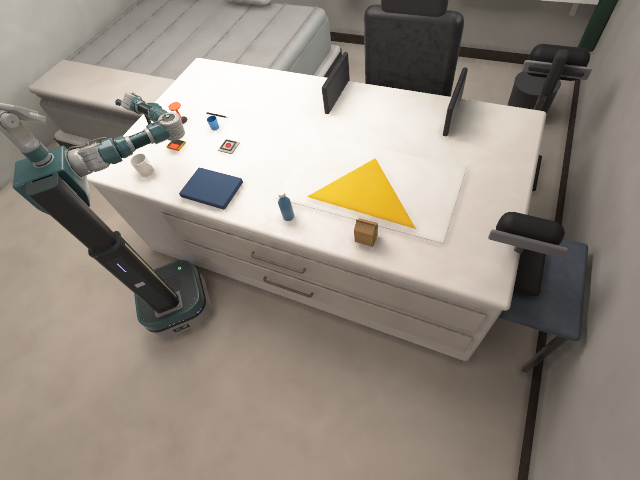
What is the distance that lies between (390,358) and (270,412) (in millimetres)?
744

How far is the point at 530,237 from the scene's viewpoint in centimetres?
150.7

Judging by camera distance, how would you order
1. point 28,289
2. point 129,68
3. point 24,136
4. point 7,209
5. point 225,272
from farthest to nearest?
point 7,209, point 129,68, point 28,289, point 225,272, point 24,136

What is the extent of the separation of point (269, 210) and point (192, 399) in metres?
1.225

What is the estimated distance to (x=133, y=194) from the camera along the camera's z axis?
2.127 meters

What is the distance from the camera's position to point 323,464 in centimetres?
200.5

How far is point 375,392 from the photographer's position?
2167 millimetres

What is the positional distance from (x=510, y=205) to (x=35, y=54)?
4.030 meters

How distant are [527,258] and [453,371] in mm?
798

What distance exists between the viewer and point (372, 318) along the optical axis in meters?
2.174

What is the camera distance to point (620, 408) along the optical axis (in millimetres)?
1213

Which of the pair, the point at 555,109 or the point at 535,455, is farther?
the point at 555,109

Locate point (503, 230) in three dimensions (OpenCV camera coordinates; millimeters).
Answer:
(728, -38, 1543)

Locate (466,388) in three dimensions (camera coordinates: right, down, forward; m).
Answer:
(0.799, 0.810, 2.123)

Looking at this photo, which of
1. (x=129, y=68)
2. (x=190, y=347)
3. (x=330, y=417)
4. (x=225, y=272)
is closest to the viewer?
(x=330, y=417)

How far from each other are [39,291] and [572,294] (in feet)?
10.901

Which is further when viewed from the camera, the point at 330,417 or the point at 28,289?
the point at 28,289

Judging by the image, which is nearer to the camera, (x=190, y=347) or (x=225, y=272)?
(x=190, y=347)

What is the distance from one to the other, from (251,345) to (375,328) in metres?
0.768

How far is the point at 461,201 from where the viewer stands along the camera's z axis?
1.832 metres

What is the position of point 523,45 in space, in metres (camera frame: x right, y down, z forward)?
(1.811, -1.730, 3.462)

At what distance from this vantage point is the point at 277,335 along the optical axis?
7.931 feet

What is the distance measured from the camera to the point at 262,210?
194.4 centimetres
